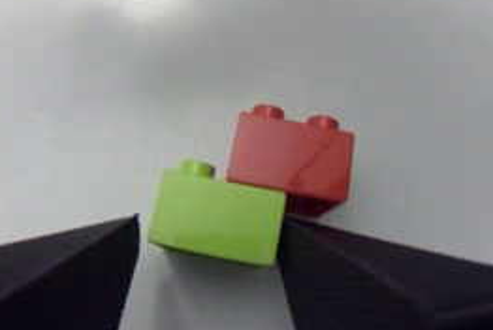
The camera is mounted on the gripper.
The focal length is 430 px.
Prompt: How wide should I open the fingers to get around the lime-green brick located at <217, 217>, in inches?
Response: about 0.9 inches

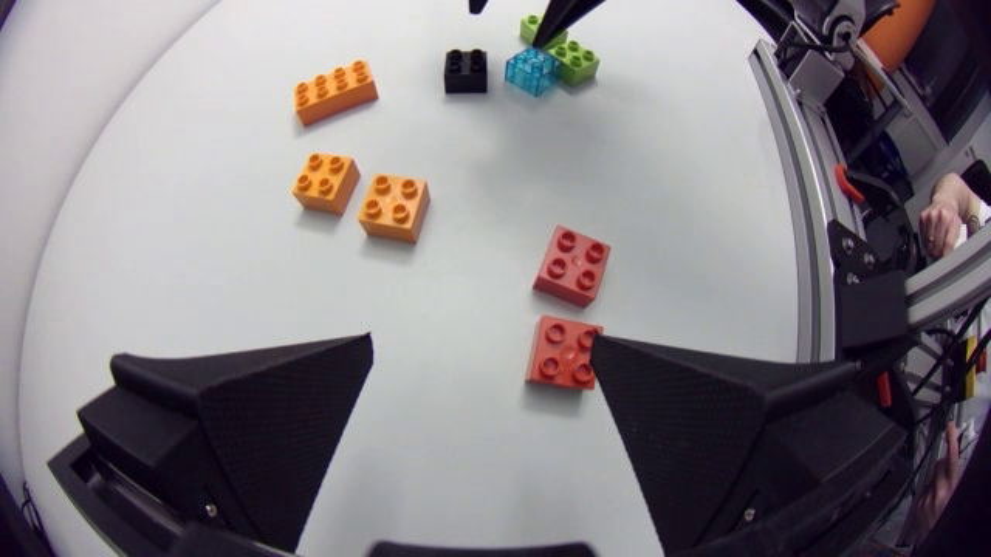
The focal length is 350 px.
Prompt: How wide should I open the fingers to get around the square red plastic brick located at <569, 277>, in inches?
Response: about 1.2 inches

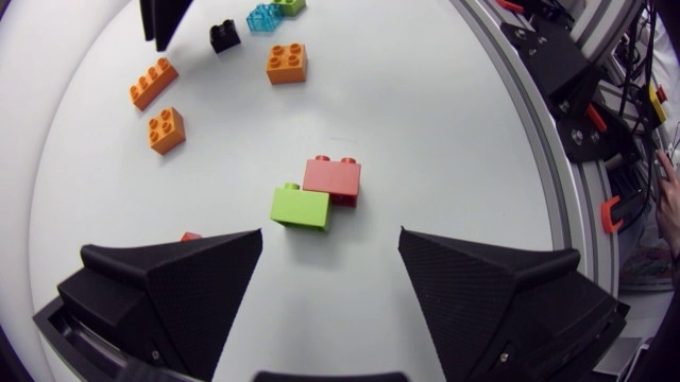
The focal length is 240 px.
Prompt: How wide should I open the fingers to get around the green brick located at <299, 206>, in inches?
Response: about 0.8 inches

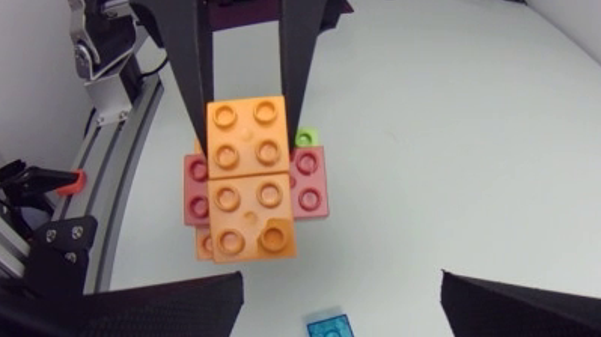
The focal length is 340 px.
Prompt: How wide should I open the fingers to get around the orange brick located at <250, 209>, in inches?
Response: about 1.2 inches

